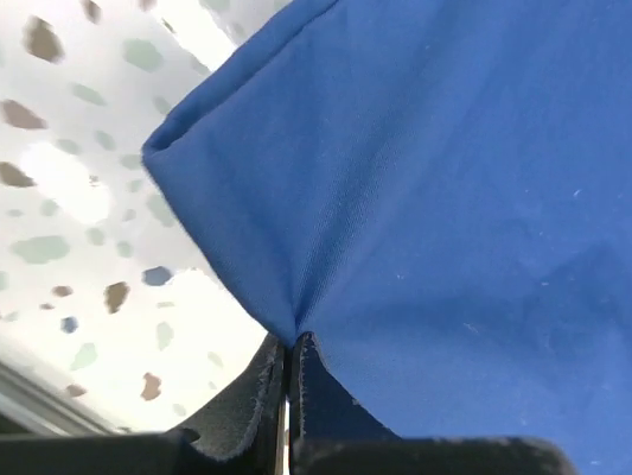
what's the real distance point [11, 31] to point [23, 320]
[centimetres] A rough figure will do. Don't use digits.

fifteen centimetres

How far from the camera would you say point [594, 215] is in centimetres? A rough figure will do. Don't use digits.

twenty-seven centimetres

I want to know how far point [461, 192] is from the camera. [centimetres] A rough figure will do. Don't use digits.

twenty-four centimetres

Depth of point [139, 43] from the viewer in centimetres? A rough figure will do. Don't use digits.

twenty-five centimetres

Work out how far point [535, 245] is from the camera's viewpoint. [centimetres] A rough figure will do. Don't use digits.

twenty-six centimetres

